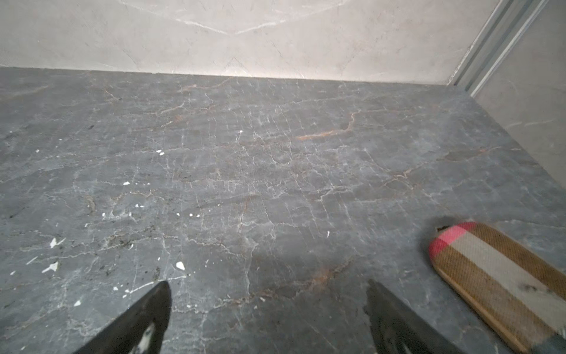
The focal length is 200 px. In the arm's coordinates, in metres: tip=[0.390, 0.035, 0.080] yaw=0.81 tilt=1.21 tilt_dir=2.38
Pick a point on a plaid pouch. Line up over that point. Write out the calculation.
Plaid pouch: pixel (496, 282)
Going straight down, the gripper lands at: (273, 319)
Offset right in the picture ~ 0.151 m
Offset up in the picture ~ 0.017 m
Picture right, in the arm's axes = (cos(yaw), sin(yaw)) = (cos(0.81), sin(0.81)) = (0.689, 0.724)
Picture up, in the arm's axes = (-sin(yaw), cos(yaw)) = (-0.724, 0.689)
Move = offset right * picture right + offset up * picture up = 0.151 * (0.689, 0.724) + 0.017 * (-0.724, 0.689) = (0.092, 0.121) m
Goal = tip + move = (0.390, 0.035) + (0.092, 0.121) = (0.482, 0.156) m
Distance to move = sqrt(0.092**2 + 0.121**2) = 0.152 m
Lined up before the move (within 0.02 m)? 0.152 >= 0.02, so no
